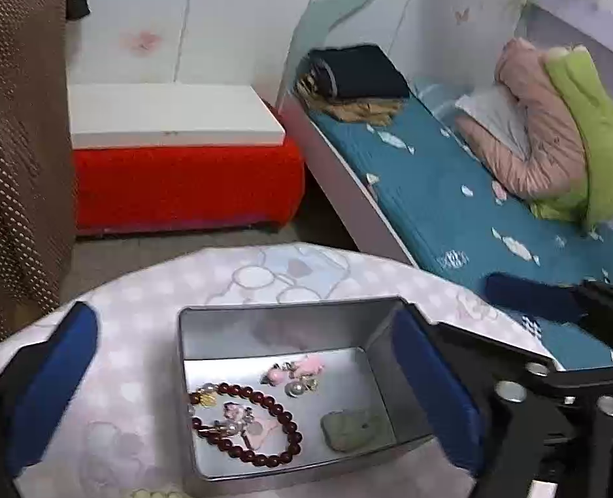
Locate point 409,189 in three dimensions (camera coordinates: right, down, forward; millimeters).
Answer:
(273, -149, 1028)

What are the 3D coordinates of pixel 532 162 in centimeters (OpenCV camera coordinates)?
(74.7, -25.1, 114.1)

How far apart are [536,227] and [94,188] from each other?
1308mm

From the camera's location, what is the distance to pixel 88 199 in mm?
940

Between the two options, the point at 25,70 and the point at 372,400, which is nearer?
the point at 372,400

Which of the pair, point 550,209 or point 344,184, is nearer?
point 344,184

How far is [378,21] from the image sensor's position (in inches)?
50.27

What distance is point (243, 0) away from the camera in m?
1.048

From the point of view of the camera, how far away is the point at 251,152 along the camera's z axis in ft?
3.542

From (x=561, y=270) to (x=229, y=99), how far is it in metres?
1.147

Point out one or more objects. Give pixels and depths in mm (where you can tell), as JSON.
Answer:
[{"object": "grey metal tin", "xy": [326, 382], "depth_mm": 272}, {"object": "blue cover", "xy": [454, 195], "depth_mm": 1089}, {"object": "round pink-checked table", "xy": [140, 300], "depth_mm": 270}, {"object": "dark red bead bracelet", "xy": [278, 424]}, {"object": "green stone", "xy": [353, 427], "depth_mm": 247}]

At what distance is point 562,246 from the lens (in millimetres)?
1110

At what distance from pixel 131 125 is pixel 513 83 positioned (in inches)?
49.40

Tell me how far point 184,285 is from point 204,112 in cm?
90.7

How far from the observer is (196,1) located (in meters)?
0.991

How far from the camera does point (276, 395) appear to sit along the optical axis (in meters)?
0.254

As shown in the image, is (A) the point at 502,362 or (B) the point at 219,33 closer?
(A) the point at 502,362

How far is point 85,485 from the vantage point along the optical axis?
173 millimetres
